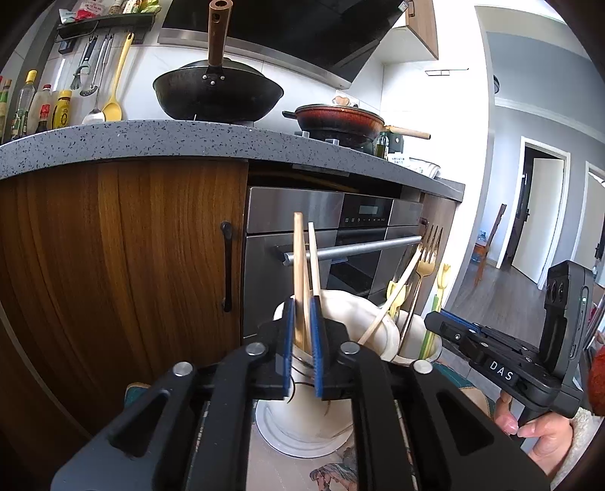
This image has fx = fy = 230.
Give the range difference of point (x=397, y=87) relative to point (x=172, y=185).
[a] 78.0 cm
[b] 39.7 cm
[a]
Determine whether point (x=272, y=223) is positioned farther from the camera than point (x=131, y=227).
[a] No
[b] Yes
[b]
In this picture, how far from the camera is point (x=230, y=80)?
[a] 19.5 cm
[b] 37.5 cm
[b]
